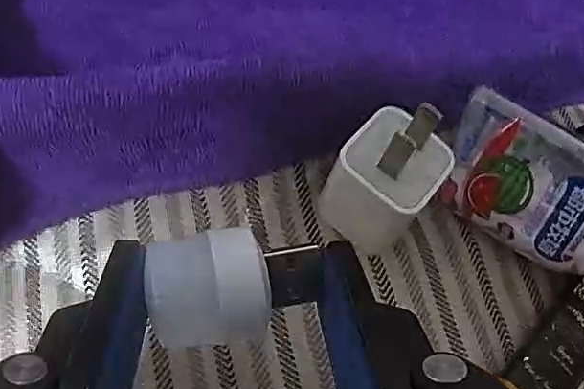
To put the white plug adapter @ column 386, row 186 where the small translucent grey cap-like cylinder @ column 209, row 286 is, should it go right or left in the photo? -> Left.
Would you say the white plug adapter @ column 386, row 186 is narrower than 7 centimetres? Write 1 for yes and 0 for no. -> 1
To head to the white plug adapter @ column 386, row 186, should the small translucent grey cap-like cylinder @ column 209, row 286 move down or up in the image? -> Up.
